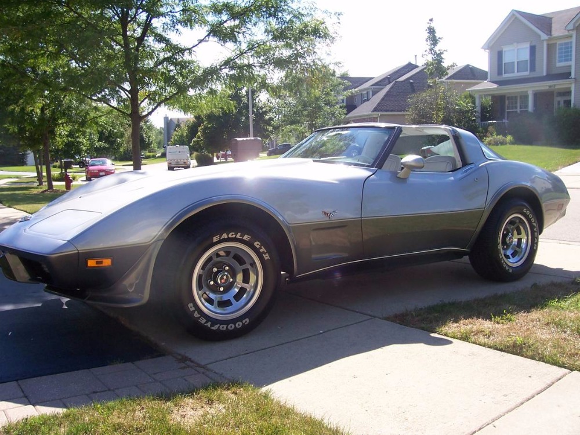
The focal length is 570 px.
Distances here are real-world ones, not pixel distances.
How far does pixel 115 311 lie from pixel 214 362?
1521mm

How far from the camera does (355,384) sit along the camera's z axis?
324 centimetres

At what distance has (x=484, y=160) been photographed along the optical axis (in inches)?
215

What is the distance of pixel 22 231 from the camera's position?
4102 mm

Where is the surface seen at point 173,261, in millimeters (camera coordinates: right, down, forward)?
(-760, 285, 3701)

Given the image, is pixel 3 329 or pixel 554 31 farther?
pixel 554 31

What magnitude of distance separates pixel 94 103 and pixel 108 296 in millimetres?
12468

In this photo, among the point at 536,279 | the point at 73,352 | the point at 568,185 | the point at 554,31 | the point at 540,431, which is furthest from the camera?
the point at 554,31

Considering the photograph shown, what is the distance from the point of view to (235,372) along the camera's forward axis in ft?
11.3

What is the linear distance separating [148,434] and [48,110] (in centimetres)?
1720

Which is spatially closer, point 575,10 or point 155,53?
point 155,53

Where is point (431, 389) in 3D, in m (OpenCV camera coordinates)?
(0.78, 0.95, 3.15)

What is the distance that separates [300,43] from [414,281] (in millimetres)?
7800

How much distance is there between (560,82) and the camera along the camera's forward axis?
31.0 m

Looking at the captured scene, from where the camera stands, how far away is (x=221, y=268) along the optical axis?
3.93 m

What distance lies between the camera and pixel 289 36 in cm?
1188

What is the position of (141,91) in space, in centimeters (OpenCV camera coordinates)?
(-322, -273, 1233)

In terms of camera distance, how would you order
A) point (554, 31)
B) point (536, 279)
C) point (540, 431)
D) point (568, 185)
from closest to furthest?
point (540, 431)
point (536, 279)
point (568, 185)
point (554, 31)

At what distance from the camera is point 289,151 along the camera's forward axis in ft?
18.5

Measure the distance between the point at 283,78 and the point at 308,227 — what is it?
29.0ft

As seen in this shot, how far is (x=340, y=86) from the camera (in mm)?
41906

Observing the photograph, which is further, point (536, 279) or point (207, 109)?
point (207, 109)

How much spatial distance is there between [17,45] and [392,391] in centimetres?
1068
